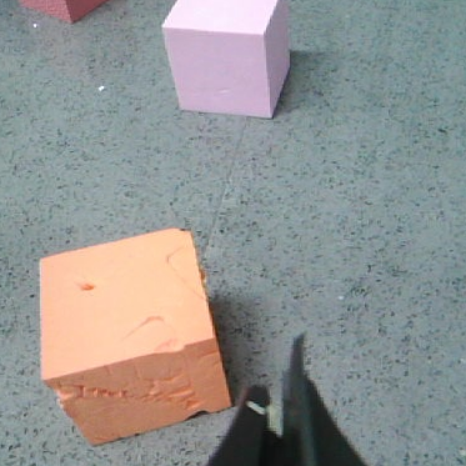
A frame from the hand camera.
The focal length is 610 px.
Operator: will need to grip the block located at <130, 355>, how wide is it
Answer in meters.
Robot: Somewhere near 0.063m.
